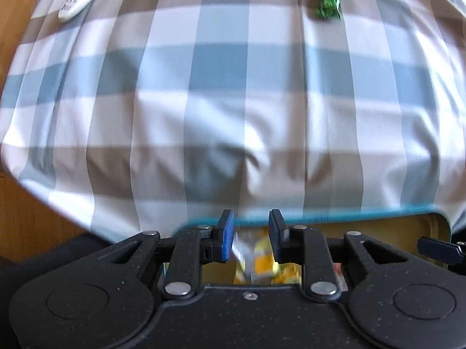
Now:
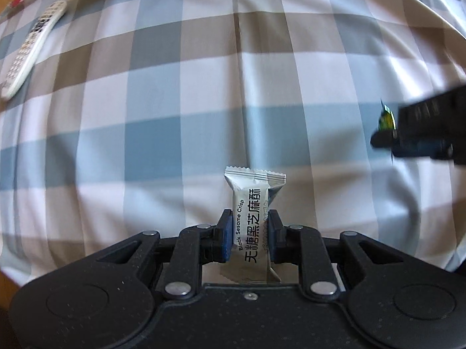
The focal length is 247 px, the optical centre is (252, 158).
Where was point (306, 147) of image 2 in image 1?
[351, 83]
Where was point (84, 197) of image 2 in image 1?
[142, 102]
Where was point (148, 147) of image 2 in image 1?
[215, 64]
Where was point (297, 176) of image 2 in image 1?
[343, 104]
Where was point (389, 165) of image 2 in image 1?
[416, 111]
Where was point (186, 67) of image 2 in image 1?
[254, 9]
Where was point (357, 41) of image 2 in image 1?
[392, 16]
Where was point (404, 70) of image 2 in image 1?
[427, 44]
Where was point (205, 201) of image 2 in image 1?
[264, 113]
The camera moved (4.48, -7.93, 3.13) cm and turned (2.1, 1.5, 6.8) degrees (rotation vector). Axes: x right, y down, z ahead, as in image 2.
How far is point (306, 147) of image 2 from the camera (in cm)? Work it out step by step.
Same point in image 1: (351, 83)
Lens distortion: too large to triangulate
Depth ≈ 23.6 cm
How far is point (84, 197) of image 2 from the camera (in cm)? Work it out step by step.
Same point in image 1: (142, 102)
Lens distortion: too large to triangulate
Depth ≈ 21.6 cm
